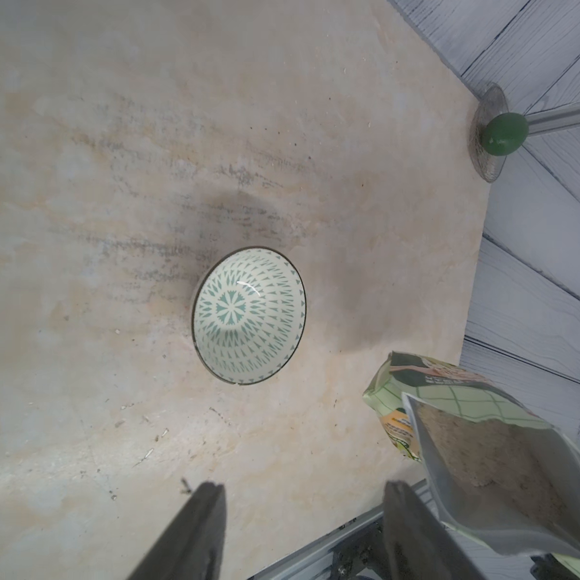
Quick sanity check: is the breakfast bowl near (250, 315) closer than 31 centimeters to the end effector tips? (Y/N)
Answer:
Y
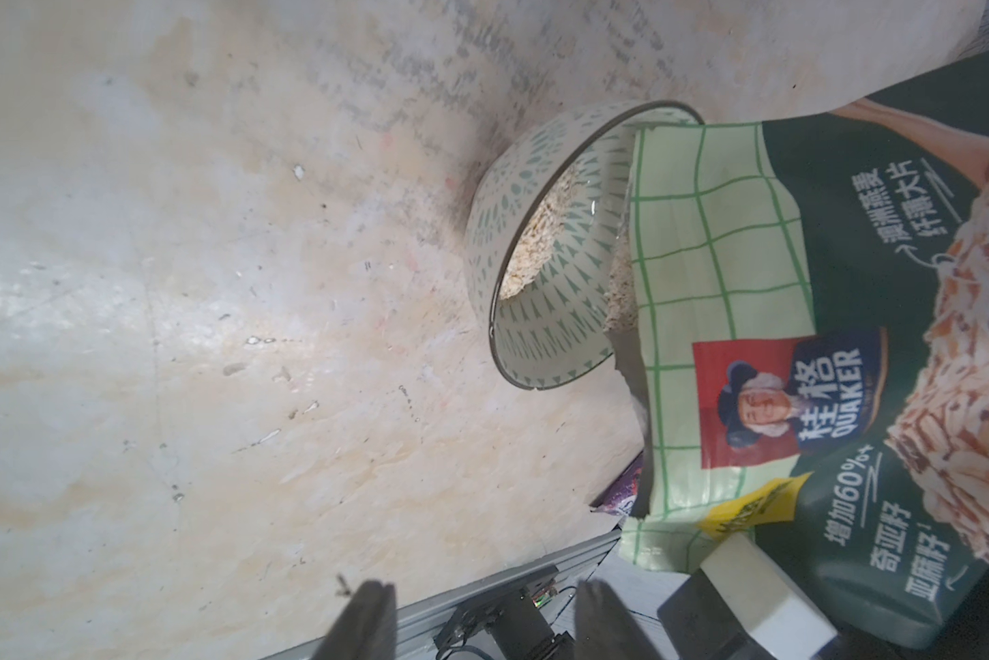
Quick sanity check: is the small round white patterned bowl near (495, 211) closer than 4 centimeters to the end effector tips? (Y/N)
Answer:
N
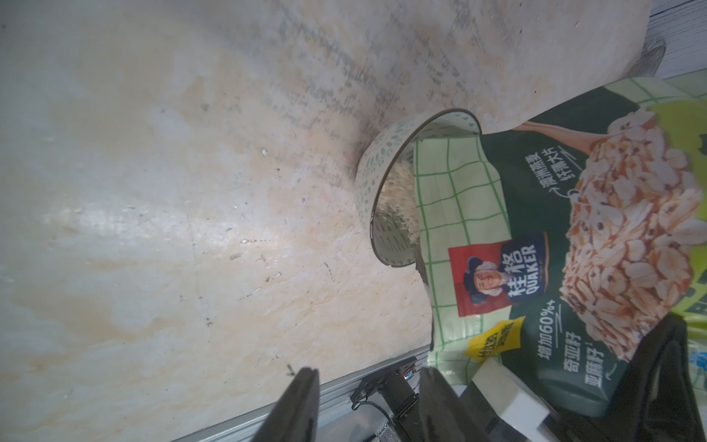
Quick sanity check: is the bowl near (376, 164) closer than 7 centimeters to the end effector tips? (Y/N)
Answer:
N
